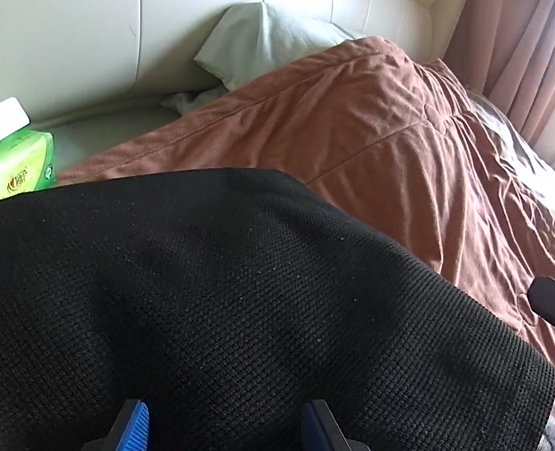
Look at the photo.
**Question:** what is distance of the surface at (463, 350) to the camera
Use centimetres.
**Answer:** 14

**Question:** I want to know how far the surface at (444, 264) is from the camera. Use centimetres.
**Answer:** 41

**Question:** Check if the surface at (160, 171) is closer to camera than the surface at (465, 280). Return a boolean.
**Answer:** True

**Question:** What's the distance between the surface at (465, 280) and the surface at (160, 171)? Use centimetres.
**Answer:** 39

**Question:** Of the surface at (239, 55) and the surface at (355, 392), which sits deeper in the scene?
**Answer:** surface at (239, 55)

